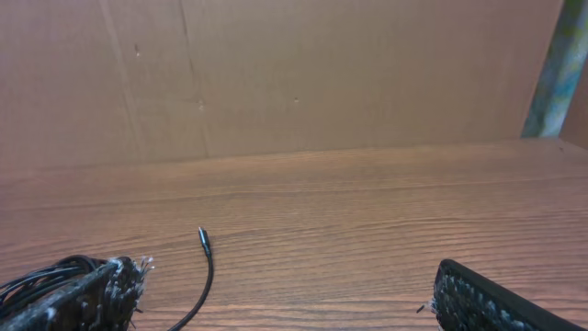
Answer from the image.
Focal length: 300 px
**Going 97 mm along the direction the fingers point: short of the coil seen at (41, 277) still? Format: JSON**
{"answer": true}

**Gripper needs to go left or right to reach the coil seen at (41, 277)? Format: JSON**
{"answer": "left"}

